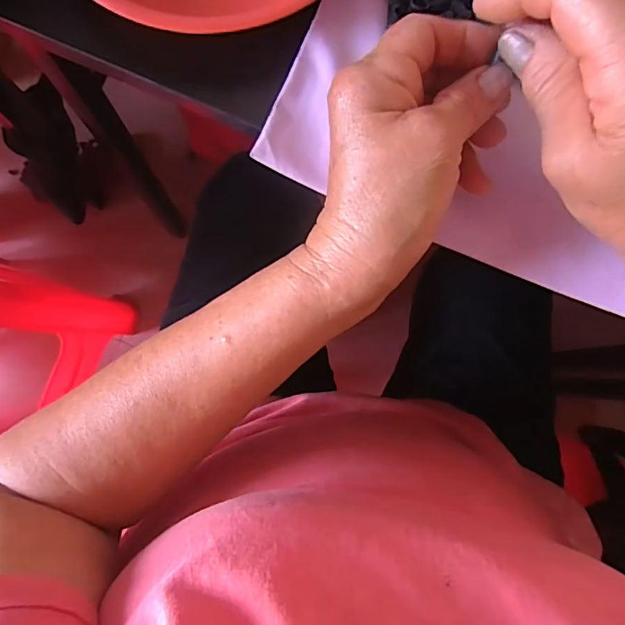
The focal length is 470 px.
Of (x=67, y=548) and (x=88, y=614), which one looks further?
(x=67, y=548)

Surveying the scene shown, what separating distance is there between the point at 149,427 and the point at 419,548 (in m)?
0.139

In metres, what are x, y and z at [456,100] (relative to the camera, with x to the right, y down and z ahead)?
(0.061, -0.089, 0.208)

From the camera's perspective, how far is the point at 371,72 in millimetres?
197

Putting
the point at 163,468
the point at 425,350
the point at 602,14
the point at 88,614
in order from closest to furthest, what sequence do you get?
1. the point at 602,14
2. the point at 88,614
3. the point at 163,468
4. the point at 425,350

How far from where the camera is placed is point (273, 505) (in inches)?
8.34

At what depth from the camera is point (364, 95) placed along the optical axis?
195mm

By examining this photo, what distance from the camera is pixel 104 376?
0.242 meters

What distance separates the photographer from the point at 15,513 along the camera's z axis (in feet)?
0.720

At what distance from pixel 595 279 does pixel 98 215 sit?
0.964 m

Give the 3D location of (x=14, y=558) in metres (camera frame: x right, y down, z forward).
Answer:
(-0.131, 0.109, 0.201)

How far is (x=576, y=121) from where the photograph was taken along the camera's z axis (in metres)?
0.185

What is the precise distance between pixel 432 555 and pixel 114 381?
0.559ft

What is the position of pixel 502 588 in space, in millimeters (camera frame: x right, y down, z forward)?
(77, 113, 189)

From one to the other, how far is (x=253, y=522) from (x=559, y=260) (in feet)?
0.693

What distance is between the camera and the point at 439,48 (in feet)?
0.722

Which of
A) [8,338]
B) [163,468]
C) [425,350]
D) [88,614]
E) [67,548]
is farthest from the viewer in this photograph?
[8,338]

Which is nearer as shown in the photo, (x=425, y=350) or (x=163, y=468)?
(x=163, y=468)

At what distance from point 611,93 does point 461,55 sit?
81 mm

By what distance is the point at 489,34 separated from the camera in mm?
220

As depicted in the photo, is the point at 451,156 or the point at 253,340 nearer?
the point at 451,156

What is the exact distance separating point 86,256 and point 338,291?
0.968 metres

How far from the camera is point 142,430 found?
23.2 cm
